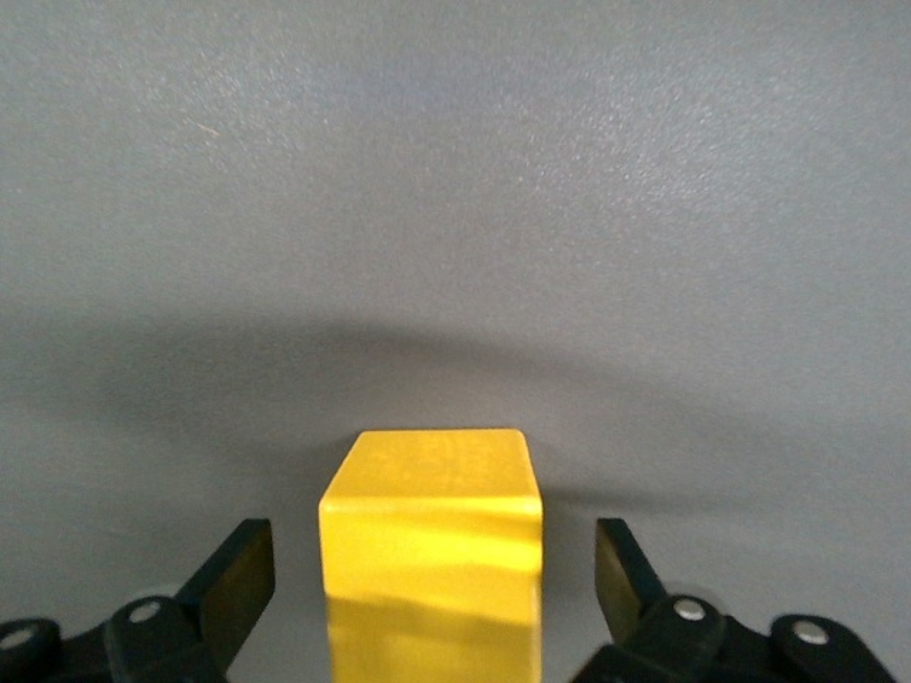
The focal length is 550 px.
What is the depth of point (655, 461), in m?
0.171
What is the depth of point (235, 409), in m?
0.168
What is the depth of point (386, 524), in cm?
11.7
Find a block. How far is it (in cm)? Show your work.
Location: (429, 512)
Edges: (322, 556), (541, 556)
Size in the image = 541 - 322 = 219 px
Physical size ~ 4.8 cm
Depth = focal length * physical size / size in the image = 550 * 4.8 / 219 = 12.1 cm
